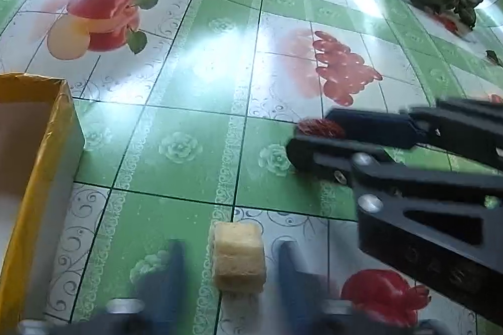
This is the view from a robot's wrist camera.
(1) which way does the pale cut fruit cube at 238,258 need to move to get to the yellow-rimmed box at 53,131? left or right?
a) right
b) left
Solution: b
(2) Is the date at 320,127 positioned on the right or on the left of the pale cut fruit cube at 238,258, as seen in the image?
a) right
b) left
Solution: a
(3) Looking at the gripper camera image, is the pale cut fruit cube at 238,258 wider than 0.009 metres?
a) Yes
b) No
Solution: a
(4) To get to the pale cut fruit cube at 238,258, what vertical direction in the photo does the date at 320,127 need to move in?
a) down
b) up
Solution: a
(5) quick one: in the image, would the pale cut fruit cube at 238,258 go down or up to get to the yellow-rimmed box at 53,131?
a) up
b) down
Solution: a
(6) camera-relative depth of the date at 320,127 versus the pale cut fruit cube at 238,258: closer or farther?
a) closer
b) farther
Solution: b
